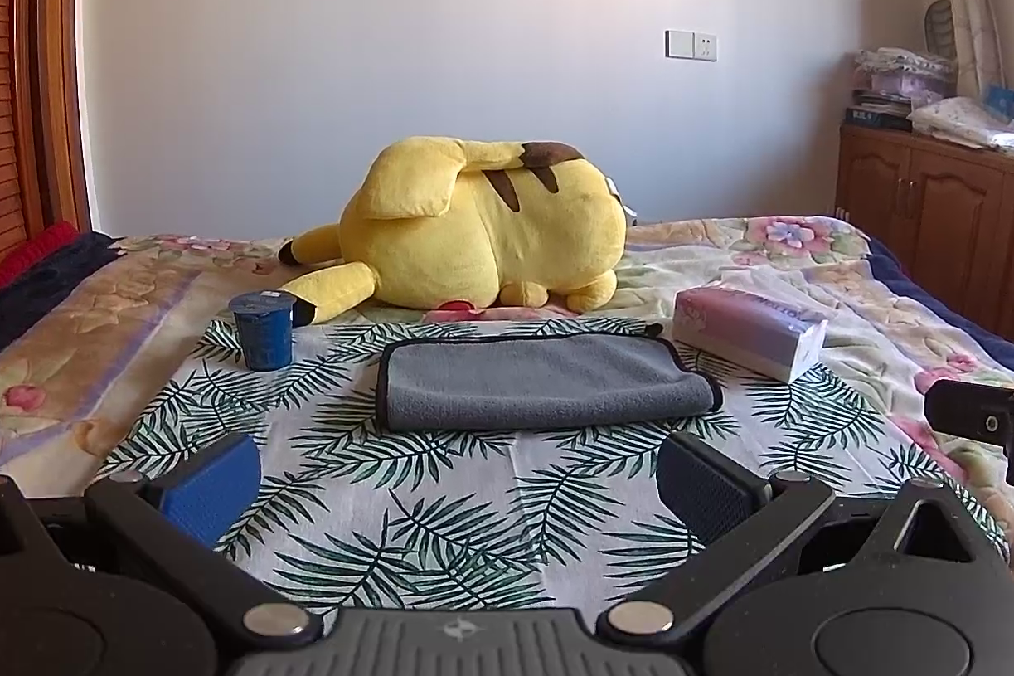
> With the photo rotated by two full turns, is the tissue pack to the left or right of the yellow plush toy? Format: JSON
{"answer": "right"}
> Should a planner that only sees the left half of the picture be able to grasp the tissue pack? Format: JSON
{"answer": "no"}
